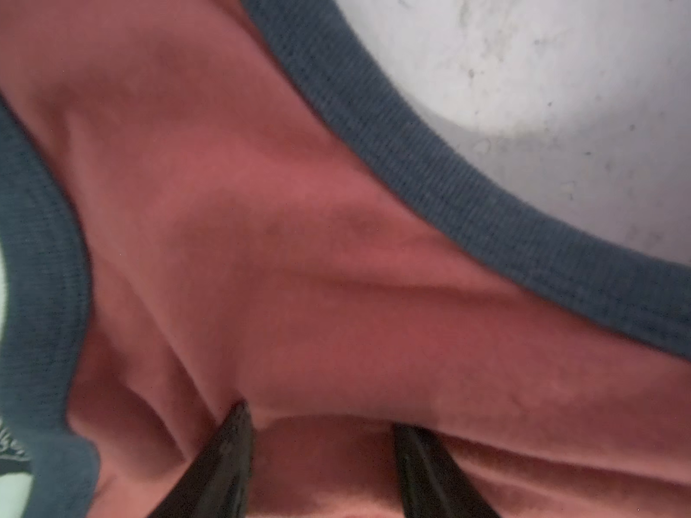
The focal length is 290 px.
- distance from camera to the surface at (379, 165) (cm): 7.5
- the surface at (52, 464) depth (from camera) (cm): 7.6
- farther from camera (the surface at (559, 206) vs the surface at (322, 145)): surface at (559, 206)
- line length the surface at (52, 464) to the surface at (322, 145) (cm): 11.1
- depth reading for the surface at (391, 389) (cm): 7.6
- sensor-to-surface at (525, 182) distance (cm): 9.2
